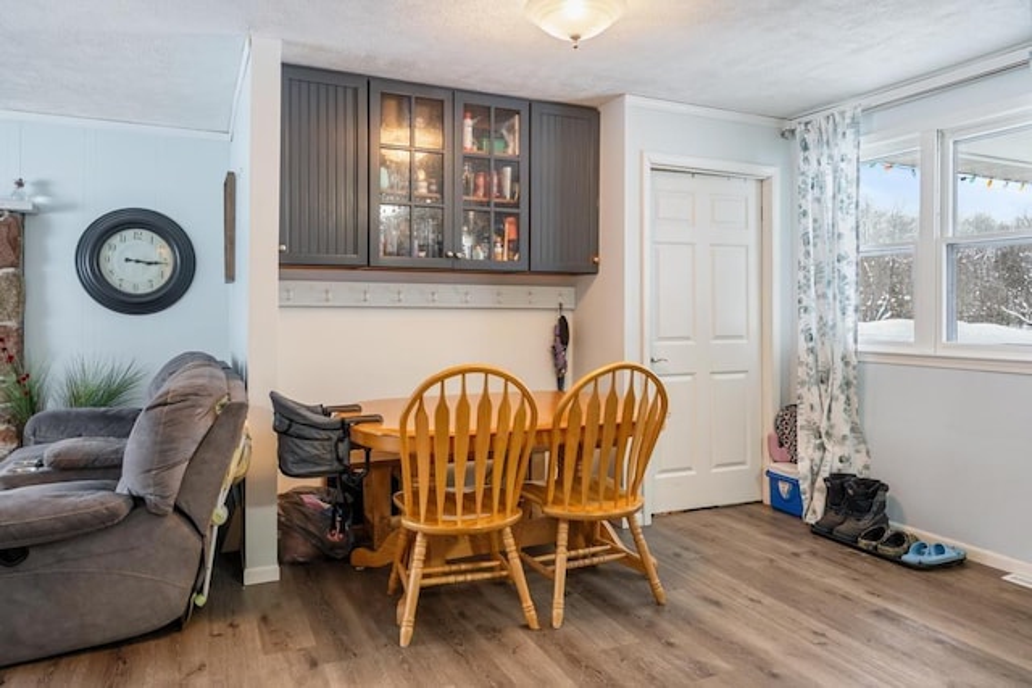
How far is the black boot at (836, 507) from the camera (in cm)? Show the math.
Opposite edges: (843, 473), (824, 535)
Actual span ≈ 33.7 cm
Span in the image = sqrt((843 - 824)^2 + (535 - 473)^2) = 65 px
Focal length ≈ 700 px
Distance from the camera = focal length * actual span / span in the image = 700 * 33.7 / 65 = 362.9 cm
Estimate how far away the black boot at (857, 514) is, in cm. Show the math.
Opposite edges: (856, 476), (856, 543)
Actual span ≈ 34.0 cm
Span in the image = 543 - 476 = 67 px
Distance from the camera = focal length * actual span / span in the image = 700 * 34.0 / 67 = 355.2 cm
